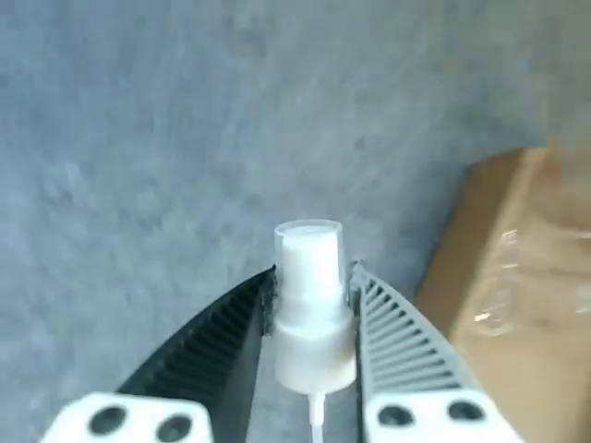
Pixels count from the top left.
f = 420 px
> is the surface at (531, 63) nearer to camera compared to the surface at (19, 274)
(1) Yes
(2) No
(2)
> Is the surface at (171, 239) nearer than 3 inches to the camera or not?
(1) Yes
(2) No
(2)
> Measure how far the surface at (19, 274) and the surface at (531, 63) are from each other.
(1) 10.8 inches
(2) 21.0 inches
(1)
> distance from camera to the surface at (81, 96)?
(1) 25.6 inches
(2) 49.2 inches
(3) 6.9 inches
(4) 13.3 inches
(3)
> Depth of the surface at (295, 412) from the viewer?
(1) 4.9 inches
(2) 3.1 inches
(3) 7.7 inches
(3)
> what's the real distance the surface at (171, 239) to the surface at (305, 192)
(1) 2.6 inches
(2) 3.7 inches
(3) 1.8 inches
(1)
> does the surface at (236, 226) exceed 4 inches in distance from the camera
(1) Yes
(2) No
(1)
